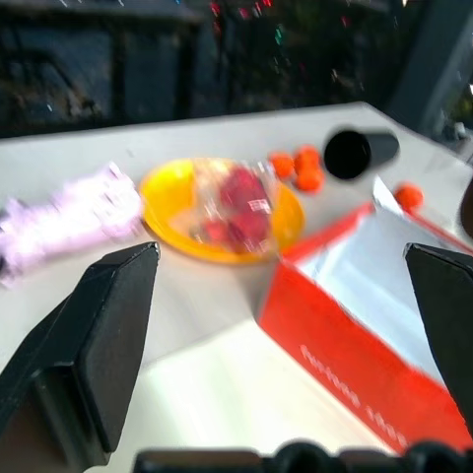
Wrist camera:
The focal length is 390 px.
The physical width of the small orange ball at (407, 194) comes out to 3.4 cm.
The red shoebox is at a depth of 27.4 cm.
